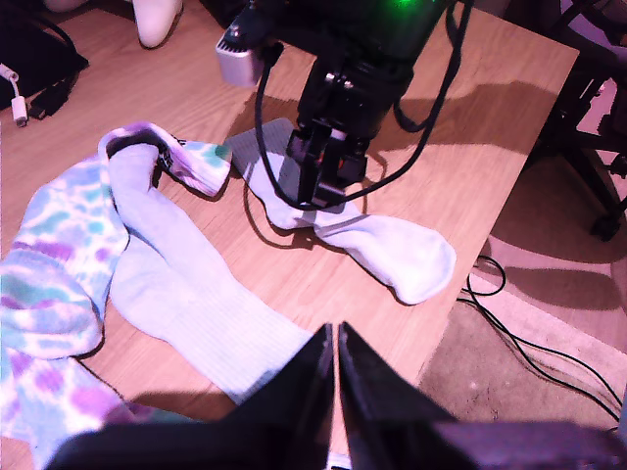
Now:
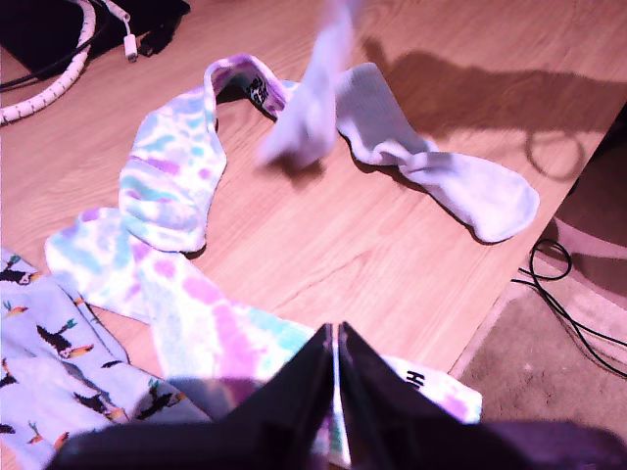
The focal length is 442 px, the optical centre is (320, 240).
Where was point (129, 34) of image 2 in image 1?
[18, 96]
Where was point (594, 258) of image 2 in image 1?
[525, 270]
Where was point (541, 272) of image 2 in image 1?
[478, 289]
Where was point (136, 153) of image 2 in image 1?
[22, 237]
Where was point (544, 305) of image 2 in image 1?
[483, 322]
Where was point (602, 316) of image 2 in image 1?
[538, 327]
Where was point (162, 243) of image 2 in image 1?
[44, 353]
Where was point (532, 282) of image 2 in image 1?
[470, 299]
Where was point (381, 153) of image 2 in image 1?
[295, 219]
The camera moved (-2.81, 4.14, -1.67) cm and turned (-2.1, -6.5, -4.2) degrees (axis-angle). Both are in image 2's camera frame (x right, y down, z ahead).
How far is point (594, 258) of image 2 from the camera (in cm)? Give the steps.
Match in image 1: (525, 270)
Lens distortion: small
Corrected for the turn = (525, 270) rotated by (2.1, 6.5, 4.2) degrees = (587, 273)
Parallax in y = 273 - 258 = 15 px
Pixels from centre = 273 - 240 = 33 px
Depth = (focal length × move down - pixels from centre × move ahead) / parallax = (442 × 4.14 - 33 × (-1.67)) / 15 = (1829.88 - (-55.11)) / 15 = 1884.99 / 15 = 125.7 cm
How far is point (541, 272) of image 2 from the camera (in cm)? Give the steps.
Match in image 1: (478, 289)
Lens distortion: small
Corrected for the turn = (478, 289) rotated by (2.1, 6.5, 4.2) degrees = (533, 288)
Parallax in y = 288 - 272 = 16 px
Pixels from centre = 288 - 240 = 48 px
Depth = (focal length × move down - pixels from centre × move ahead) / parallax = (442 × 4.14 - 48 × (-1.67)) / 16 = (1829.88 - (-80.16)) / 16 = 1910.04 / 16 = 119.4 cm
